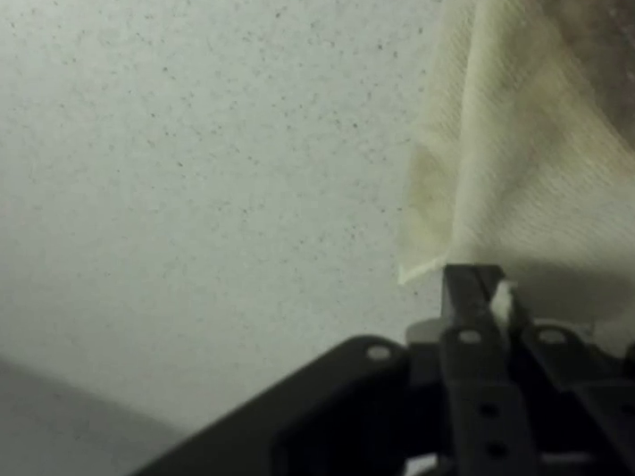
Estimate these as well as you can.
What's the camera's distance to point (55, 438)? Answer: 0.598 metres
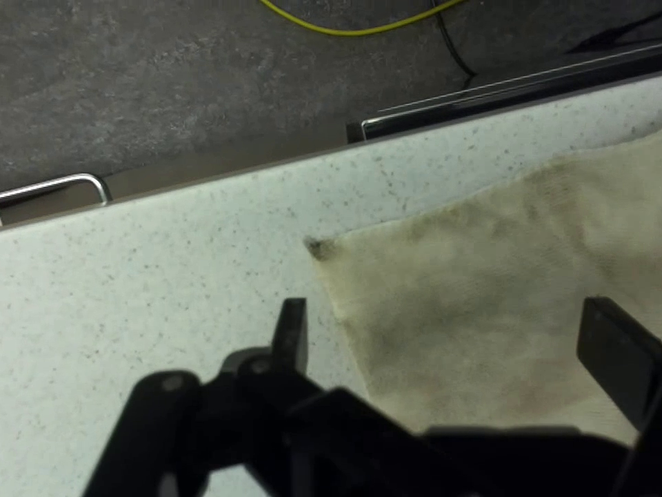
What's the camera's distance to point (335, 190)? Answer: 0.245 metres
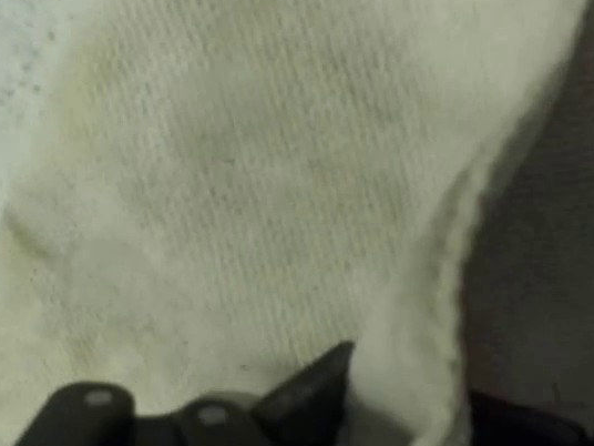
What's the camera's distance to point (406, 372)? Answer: 0.144 metres
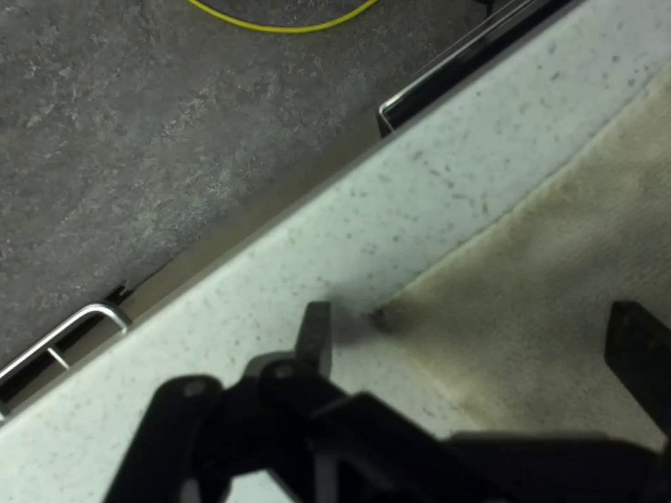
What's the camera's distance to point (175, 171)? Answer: 1.105 metres
